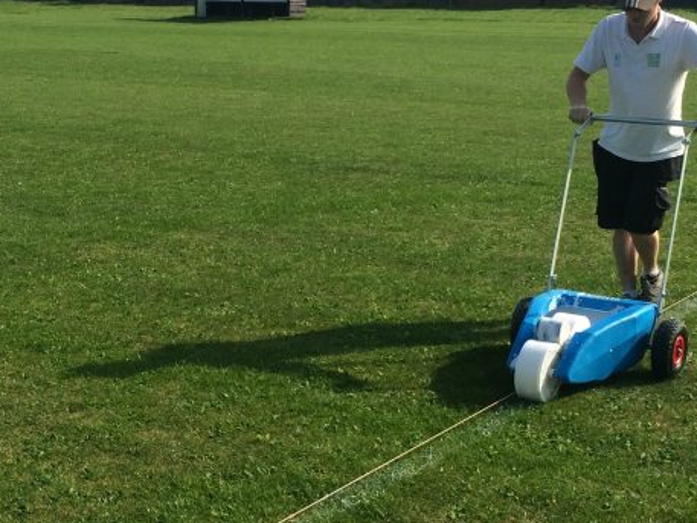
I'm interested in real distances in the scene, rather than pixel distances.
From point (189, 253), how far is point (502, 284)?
2.20m

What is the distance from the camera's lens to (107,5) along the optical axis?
58180 millimetres

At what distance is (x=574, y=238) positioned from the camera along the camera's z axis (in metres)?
10.0

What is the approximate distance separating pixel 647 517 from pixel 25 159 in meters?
9.33

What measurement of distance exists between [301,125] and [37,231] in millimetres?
6723

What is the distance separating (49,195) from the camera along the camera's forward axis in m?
11.1

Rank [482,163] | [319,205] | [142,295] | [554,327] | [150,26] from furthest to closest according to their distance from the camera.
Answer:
[150,26] → [482,163] → [319,205] → [142,295] → [554,327]

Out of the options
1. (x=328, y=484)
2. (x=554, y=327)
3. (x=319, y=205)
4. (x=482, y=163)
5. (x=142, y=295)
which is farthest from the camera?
(x=482, y=163)

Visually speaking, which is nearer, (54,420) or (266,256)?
(54,420)

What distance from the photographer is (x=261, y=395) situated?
6317 millimetres

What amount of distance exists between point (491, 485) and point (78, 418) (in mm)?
1928

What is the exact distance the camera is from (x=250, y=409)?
20.1 feet

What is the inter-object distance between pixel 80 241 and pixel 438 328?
10.4 ft

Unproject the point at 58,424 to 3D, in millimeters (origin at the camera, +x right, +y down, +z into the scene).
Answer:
(-1329, 751, 5837)

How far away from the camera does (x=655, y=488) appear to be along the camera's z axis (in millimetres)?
5411

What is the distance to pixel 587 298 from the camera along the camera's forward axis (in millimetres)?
6882

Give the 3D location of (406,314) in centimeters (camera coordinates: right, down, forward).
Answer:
(34, 32, 781)

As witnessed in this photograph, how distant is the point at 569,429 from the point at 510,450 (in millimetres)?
437

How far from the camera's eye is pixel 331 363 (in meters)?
6.83

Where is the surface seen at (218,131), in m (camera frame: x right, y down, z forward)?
(-1.54, -1.54, 15.36)

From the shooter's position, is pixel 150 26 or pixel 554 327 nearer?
pixel 554 327

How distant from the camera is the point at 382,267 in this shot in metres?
8.93
